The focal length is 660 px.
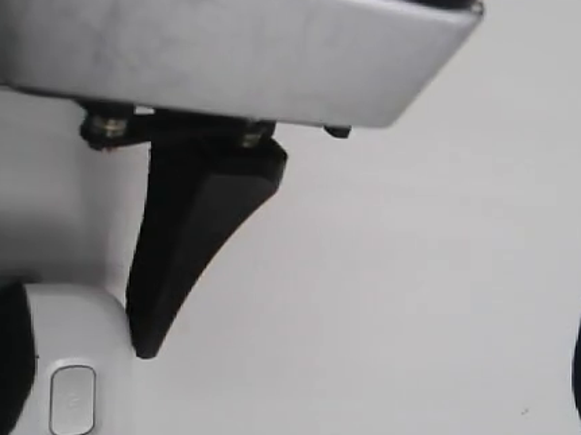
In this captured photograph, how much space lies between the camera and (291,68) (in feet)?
0.30

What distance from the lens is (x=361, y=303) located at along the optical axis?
256 mm

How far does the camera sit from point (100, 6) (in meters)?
0.07

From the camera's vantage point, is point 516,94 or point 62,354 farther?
point 516,94

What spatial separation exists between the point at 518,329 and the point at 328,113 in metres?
0.21

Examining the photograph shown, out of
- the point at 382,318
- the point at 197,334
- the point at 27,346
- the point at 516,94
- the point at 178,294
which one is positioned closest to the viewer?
the point at 27,346

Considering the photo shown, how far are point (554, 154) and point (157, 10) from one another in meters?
0.27

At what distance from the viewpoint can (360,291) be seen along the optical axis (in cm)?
25.7

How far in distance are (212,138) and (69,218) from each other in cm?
8.3

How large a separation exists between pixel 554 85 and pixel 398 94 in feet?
0.83

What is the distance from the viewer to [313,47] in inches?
3.51

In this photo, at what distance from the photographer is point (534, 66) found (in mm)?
322

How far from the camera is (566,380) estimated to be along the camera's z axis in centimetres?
27.8

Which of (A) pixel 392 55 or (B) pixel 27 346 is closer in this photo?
(A) pixel 392 55

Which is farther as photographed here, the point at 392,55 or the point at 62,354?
the point at 62,354

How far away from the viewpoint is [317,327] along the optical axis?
0.25 m

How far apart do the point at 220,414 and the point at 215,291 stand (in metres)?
0.04

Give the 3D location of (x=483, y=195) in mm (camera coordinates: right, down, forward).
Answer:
(84, -9, 290)

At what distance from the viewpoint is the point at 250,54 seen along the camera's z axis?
8.6cm

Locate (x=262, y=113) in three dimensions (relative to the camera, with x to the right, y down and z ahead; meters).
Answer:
(-0.004, -0.015, 0.095)

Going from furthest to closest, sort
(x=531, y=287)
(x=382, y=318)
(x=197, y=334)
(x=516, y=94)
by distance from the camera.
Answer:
(x=516, y=94) > (x=531, y=287) > (x=382, y=318) > (x=197, y=334)

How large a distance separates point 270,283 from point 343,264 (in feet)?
0.10

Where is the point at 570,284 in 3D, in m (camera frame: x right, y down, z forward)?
(0.122, 0.029, 0.292)
